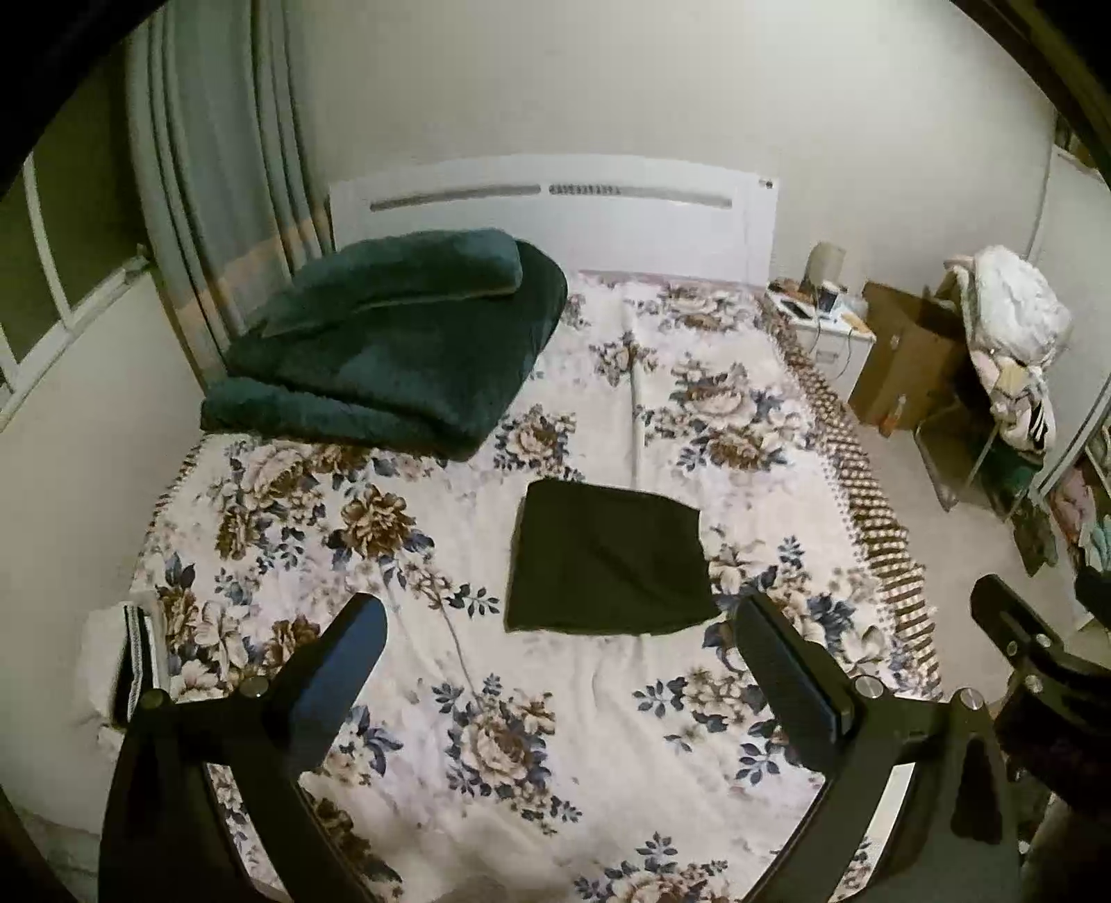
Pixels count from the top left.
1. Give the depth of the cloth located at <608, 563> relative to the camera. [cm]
About 67.4 centimetres.
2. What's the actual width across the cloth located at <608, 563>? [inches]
Probably around 12.8 inches.
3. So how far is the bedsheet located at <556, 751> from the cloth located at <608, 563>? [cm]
About 30.7 centimetres, straight-line.
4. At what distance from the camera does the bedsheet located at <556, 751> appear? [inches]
19.5 inches or so.
